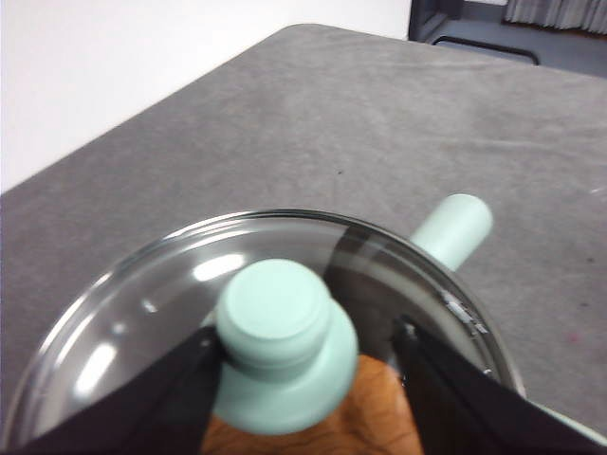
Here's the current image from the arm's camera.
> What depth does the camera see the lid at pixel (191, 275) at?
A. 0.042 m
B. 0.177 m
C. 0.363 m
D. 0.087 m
B
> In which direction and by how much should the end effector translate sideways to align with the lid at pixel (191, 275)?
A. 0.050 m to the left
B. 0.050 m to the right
A
